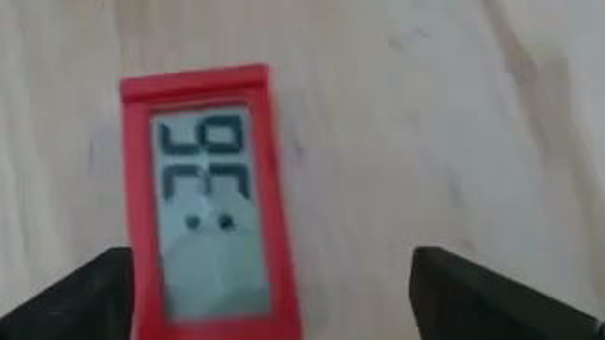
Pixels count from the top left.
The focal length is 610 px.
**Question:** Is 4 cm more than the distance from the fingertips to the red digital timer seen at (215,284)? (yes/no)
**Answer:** yes

